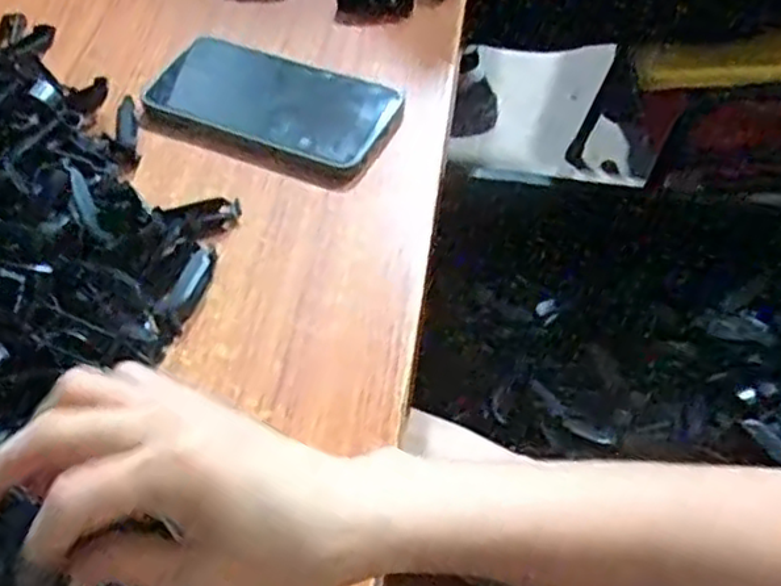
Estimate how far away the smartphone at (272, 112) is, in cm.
52.8
